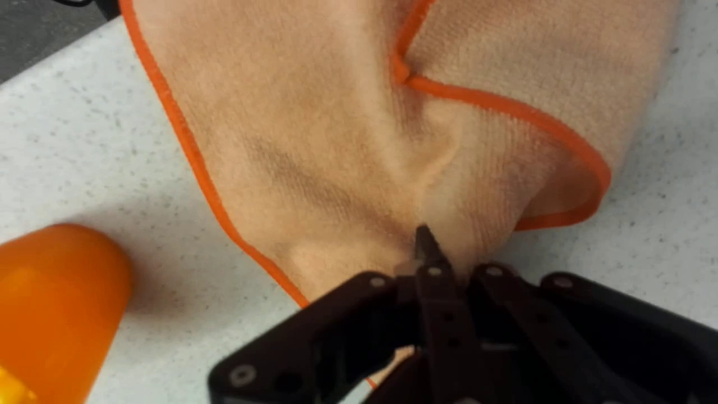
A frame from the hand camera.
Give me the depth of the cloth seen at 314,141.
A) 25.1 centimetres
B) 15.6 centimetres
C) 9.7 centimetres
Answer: B
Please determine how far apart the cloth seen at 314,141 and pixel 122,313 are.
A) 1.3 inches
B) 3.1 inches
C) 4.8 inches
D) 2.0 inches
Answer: C
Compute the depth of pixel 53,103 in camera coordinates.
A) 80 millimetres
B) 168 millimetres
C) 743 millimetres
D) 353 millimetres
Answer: B
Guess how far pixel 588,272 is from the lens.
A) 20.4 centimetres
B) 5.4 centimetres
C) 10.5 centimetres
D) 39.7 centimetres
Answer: A
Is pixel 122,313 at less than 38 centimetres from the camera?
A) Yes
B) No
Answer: A
